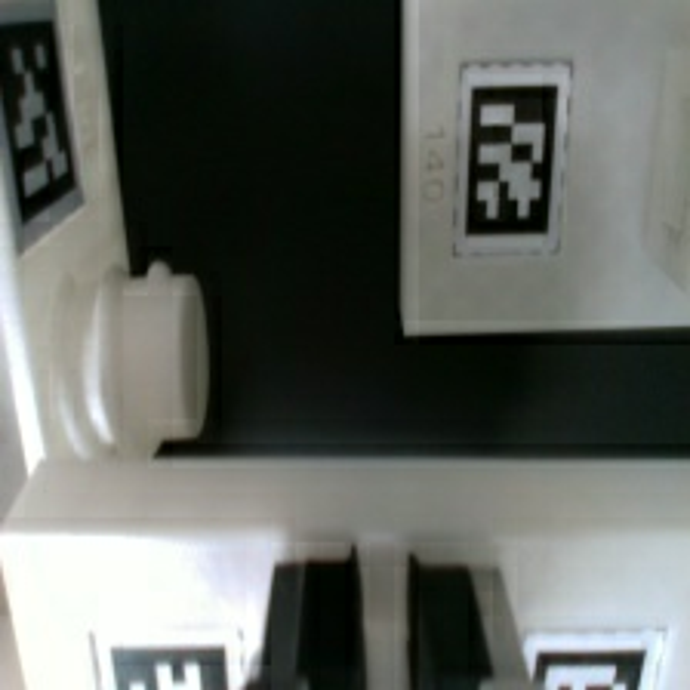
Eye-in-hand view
1. What's the camera depth reading for the surface at (491, 531)?
Along the camera's viewing axis, the surface at (491, 531) is 73 mm out.
2. Point to a rounded white knob.
(143, 352)
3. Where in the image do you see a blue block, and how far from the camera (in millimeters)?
I don't see a blue block.
4. If I'm looking through this camera, how far away is the surface at (331, 361)?
The distance from the camera to the surface at (331, 361) is 140 mm.
